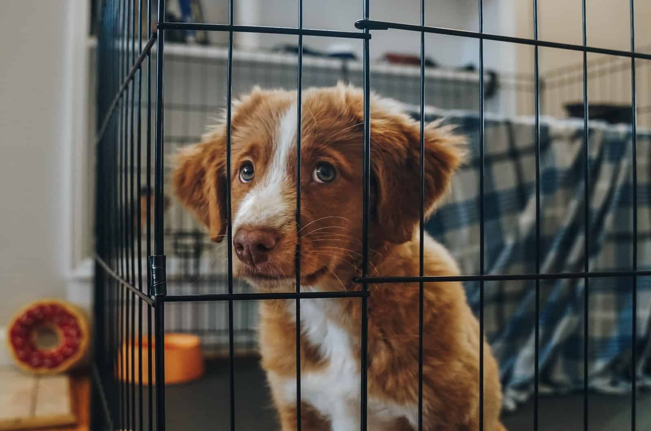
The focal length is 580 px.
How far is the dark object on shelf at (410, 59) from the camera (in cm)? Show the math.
Edges: (381, 58), (437, 63)
Physical span ≈ 27.2 cm
Span in pixels = √((437 - 381)² + (63 - 58)²) = 56 px
Depth = focal length × physical span / span in pixels = 580 × 27.2 / 56 = 281.7 cm
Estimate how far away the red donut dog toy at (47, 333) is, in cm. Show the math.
Edges: (6, 337), (89, 337)
Physical span ≈ 29.9 cm
Span in pixels = 89 - 6 = 83 px
Depth = focal length × physical span / span in pixels = 580 × 29.9 / 83 = 208.9 cm
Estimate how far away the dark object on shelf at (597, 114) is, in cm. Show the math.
Edges: (564, 108), (633, 112)
Physical span ≈ 32.2 cm
Span in pixels = √((633 - 564)² + (112 - 108)²) = 69 px
Depth = focal length × physical span / span in pixels = 580 × 32.2 / 69 = 270.7 cm
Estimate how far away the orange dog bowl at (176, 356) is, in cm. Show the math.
Edges: (117, 359), (203, 358)
Physical span ≈ 29.0 cm
Span in pixels = √((203 - 117)² + (359 - 358)²) = 86 px
Depth = focal length × physical span / span in pixels = 580 × 29.0 / 86 = 195.6 cm
